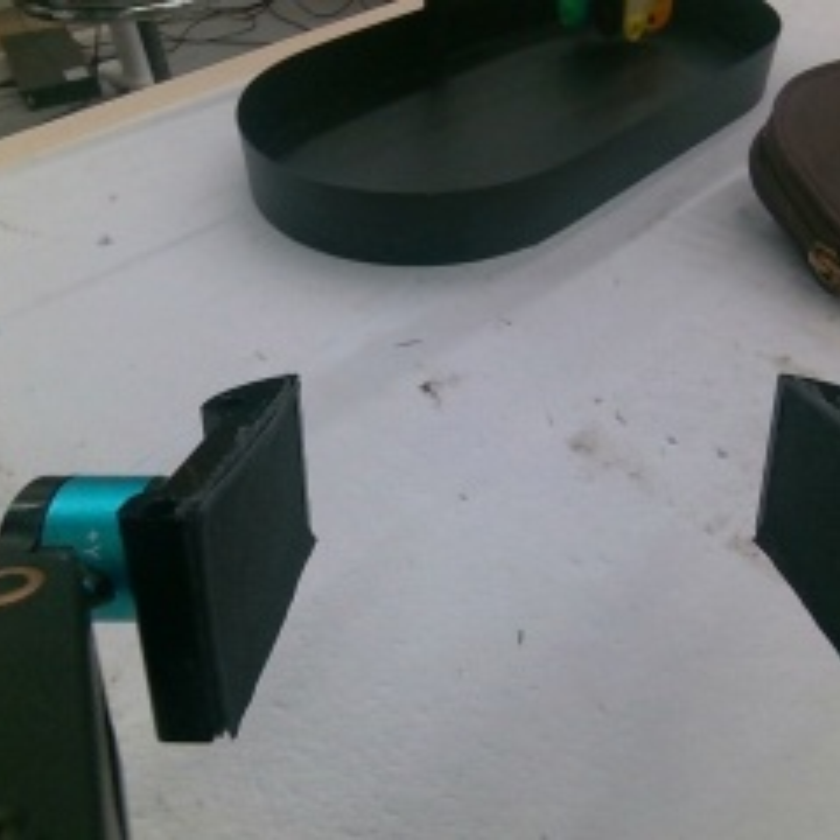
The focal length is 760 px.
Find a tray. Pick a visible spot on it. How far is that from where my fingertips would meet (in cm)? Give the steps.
Where the fingertips would meet: pixel (533, 470), depth ~ 11.4 cm
Tray: pixel (449, 131), depth ~ 35.7 cm
Ahead = object depth - fingertip depth = 35.7 - 11.4 = 24.3 cm
Right of the fingertips ~ -1.9 cm
Down from the fingertips ~ -14.4 cm
Total distance = sqrt(ahead**2 + right**2 + down**2) = sqrt(24.3**2 + (-1.9)**2 + (-14.4)**2) = 28.3 cm
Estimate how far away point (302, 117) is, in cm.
35.6
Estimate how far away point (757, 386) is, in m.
0.24
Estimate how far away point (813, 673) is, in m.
0.17
